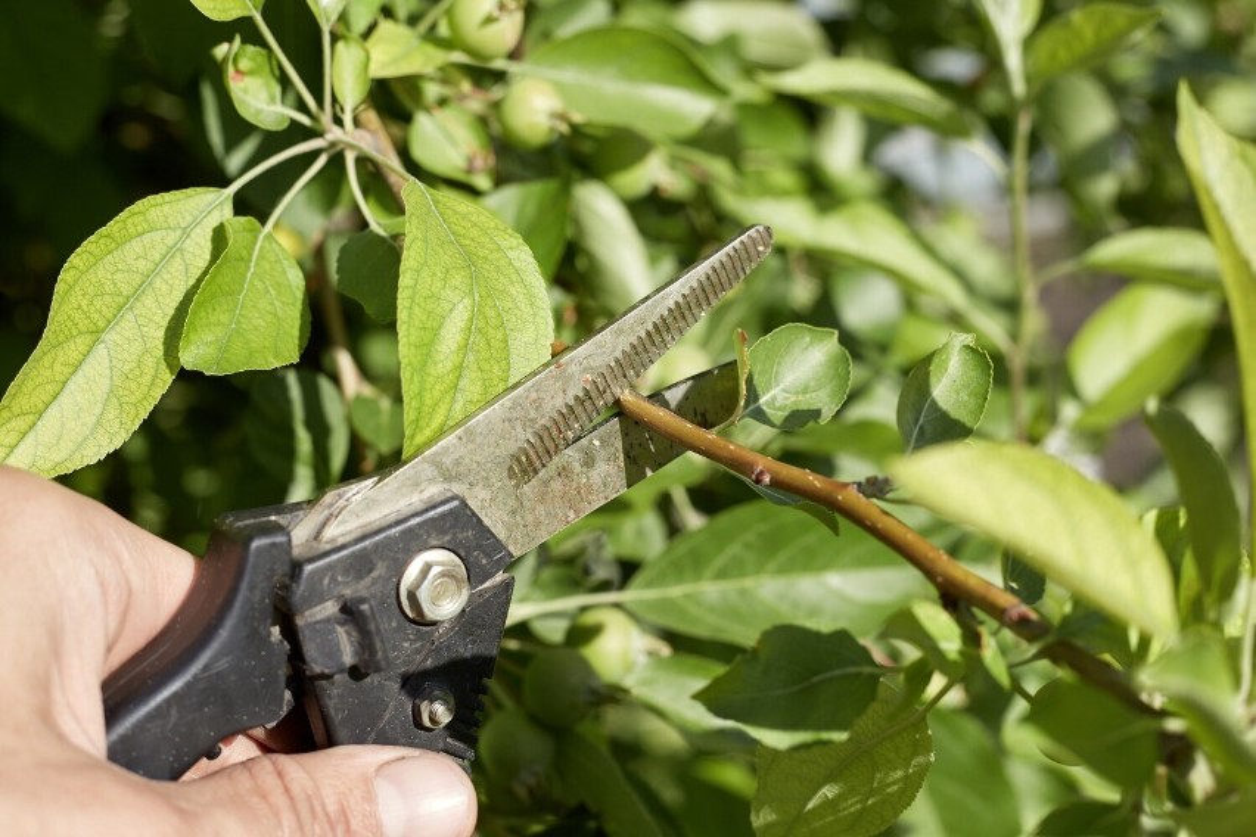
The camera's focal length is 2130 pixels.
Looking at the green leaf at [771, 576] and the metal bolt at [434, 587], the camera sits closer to the metal bolt.
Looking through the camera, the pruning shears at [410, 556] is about 0.458m away.
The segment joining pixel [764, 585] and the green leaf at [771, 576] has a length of 0.003m.
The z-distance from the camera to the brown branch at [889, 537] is 0.445m.
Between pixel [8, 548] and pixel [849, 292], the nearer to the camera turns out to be pixel [8, 548].
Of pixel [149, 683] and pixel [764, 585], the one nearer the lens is pixel [149, 683].
